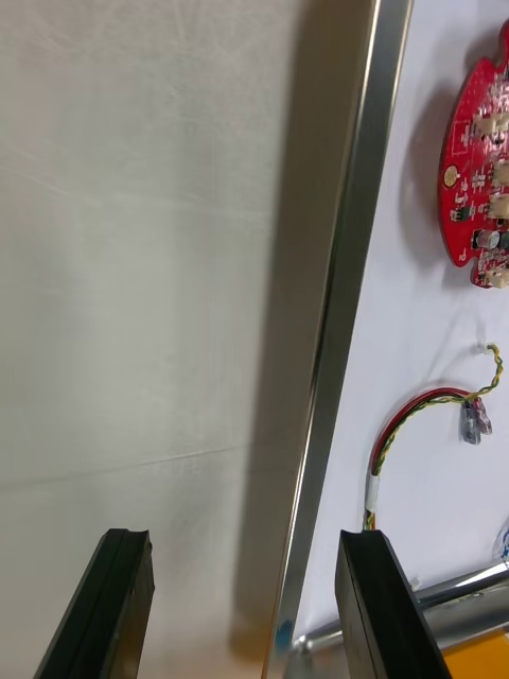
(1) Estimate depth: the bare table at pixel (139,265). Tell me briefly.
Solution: Its depth is about 0.132 metres.
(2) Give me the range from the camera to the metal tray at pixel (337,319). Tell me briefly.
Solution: Around 0.152 metres.
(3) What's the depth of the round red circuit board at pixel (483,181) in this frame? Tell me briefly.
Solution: That's 0.153 metres.
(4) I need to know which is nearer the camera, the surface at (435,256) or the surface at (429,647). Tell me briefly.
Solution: The surface at (429,647), I think.
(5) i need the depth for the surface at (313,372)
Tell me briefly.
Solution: I'd estimate 0.160 metres.
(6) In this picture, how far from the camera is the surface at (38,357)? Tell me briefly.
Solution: Roughly 0.132 metres from the viewpoint.
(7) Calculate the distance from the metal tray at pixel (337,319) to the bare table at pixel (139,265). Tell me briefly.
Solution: roughly 0.071 metres
